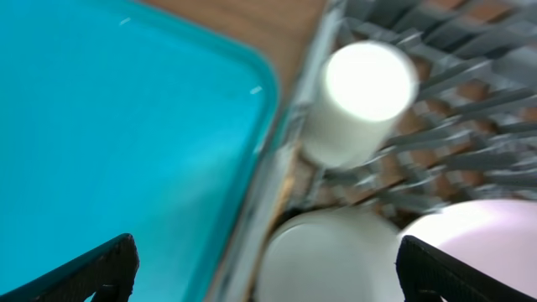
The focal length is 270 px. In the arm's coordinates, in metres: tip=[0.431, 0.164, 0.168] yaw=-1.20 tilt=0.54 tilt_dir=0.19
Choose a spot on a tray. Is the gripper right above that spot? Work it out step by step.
Tray: pixel (138, 105)
Spot straight below the gripper: (254, 219)
Error right in the image ≈ -0.107 m
Error up in the image ≈ 0.094 m
Image right, in the arm's axes = (cos(yaw), sin(yaw)) = (cos(-1.20), sin(-1.20)) = (0.362, -0.932)
Image up, in the arm's axes = (-sin(yaw), cos(yaw)) = (0.932, 0.362)
Move = error right × image right + error up × image up = -0.107 × (0.362, -0.932) + 0.094 × (0.932, 0.362) = (0.049, 0.134) m
New position = tip + move = (0.431, 0.164) + (0.049, 0.134) = (0.480, 0.298) m
Distance to move = √(0.049² + 0.134²) = 0.143 m
Lined up (within 0.02 m)? 0.143 ≥ 0.02, so no
